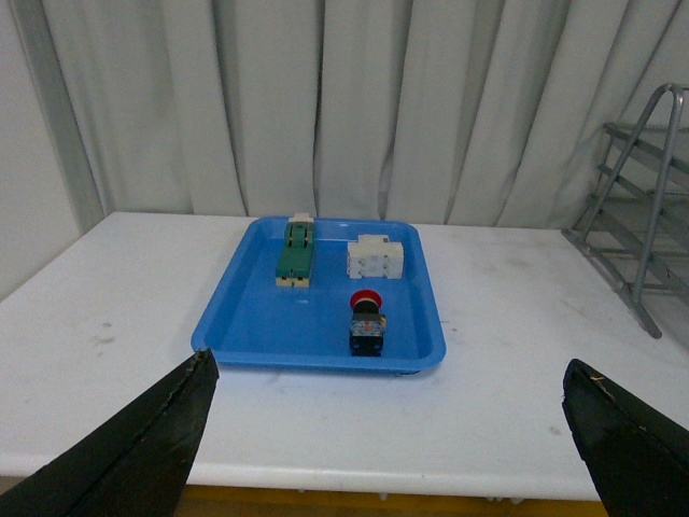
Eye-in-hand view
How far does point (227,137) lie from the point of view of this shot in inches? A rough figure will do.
26 inches.
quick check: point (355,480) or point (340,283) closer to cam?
Point (355,480).
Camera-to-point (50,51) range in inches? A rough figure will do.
23 inches.
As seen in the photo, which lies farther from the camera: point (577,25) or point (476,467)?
Point (577,25).
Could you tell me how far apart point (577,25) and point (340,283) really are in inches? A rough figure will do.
18 inches.
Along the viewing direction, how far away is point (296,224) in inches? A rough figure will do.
25 inches.
